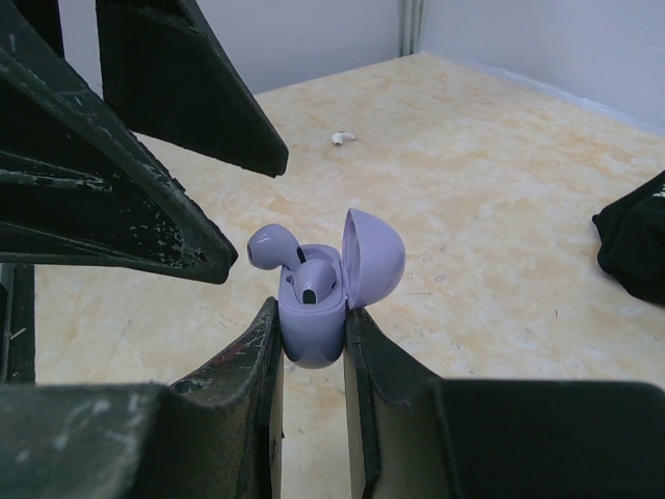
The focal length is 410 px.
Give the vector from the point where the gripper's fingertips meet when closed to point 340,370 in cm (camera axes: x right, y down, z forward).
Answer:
(0.9, 6.2, 13.5)

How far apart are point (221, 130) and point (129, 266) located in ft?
0.244

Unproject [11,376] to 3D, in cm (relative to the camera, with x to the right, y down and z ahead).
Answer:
(-24.1, 9.3, 30.2)

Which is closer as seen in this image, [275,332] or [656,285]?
[275,332]

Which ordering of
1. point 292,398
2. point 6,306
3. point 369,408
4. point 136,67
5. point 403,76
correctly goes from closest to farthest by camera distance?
point 369,408
point 136,67
point 292,398
point 6,306
point 403,76

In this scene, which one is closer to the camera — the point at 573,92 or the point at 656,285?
the point at 656,285

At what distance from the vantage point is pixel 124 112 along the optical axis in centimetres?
16.2

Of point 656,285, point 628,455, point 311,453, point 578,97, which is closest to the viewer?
point 628,455

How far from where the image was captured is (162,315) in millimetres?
332

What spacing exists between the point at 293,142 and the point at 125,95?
15.64 inches

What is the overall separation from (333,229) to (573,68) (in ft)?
1.536

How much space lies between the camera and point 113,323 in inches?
12.93

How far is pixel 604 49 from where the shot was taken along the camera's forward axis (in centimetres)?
54.1

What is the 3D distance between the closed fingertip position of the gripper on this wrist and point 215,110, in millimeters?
86

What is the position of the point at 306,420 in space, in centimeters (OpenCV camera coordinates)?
(-1.7, 10.7, 25.9)

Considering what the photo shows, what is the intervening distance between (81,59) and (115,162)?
2.159ft

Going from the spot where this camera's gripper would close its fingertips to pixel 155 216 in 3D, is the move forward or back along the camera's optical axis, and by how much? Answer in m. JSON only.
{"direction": "back", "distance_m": 0.049}

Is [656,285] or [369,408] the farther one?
[656,285]

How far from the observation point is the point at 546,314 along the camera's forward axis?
0.309m

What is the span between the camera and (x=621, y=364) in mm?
274

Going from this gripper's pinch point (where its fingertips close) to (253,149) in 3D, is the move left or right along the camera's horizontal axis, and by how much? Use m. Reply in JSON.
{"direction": "left", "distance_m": 0.028}

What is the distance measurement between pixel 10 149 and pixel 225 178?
40.6 centimetres

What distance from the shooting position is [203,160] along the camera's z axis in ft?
1.723

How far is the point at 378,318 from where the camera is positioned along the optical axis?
1.037 ft

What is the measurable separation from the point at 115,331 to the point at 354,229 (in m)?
0.276

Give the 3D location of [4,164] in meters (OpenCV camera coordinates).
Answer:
(-0.075, -0.020, 0.092)

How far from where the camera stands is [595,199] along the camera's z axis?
413mm
